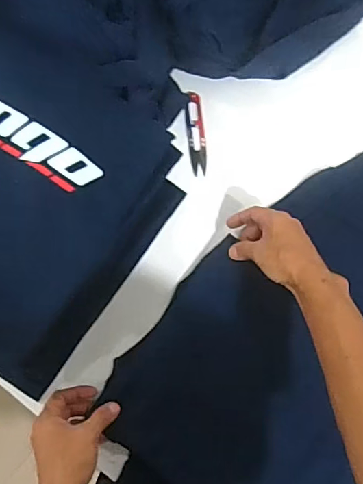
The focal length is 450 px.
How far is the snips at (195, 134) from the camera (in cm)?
63.2
